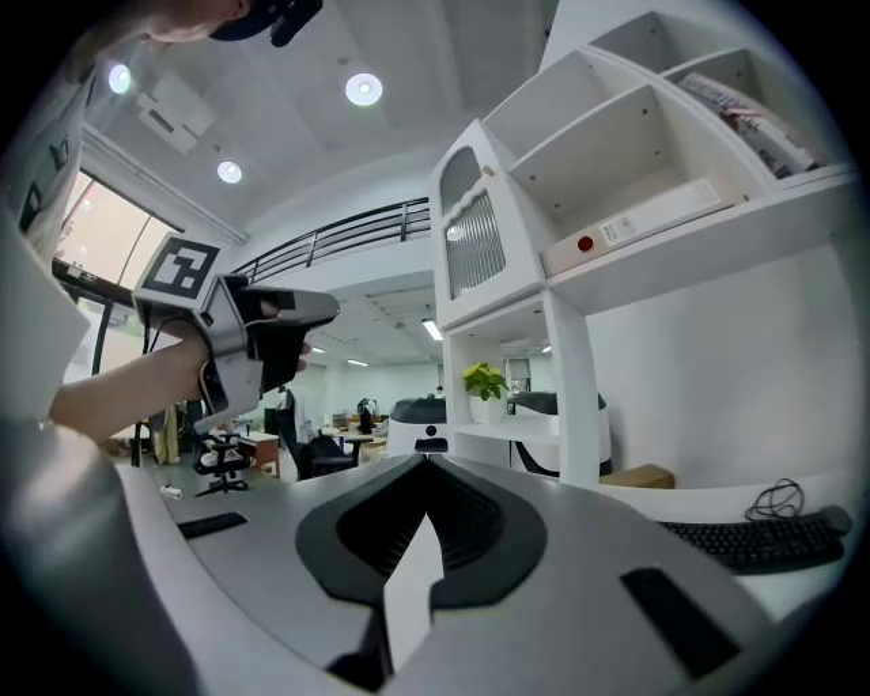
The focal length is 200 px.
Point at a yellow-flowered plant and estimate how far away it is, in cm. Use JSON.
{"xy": [483, 378], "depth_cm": 48.7}
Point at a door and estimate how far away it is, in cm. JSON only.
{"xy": [476, 239], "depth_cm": 44.2}
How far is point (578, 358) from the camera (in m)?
0.340
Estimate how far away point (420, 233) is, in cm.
244.0
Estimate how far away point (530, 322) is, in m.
0.436
